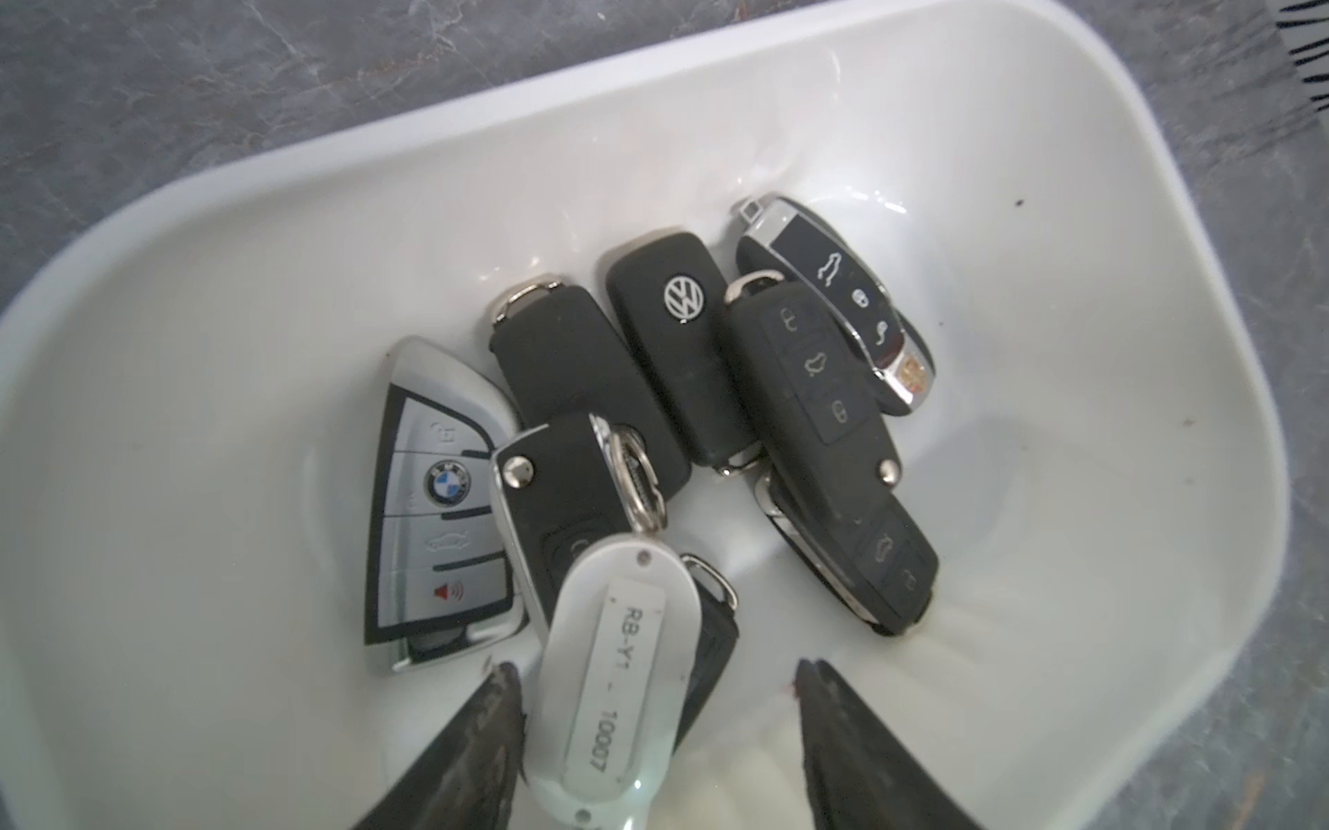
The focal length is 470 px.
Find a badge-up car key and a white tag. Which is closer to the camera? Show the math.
Badge-up car key: pixel (791, 243), depth ≈ 14.4 cm
White tag: pixel (597, 762), depth ≈ 9.2 cm
Comparison: 9.2 < 14.4
Answer: white tag
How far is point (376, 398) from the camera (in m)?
0.131
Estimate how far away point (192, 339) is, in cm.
7.9
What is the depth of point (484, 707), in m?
0.079
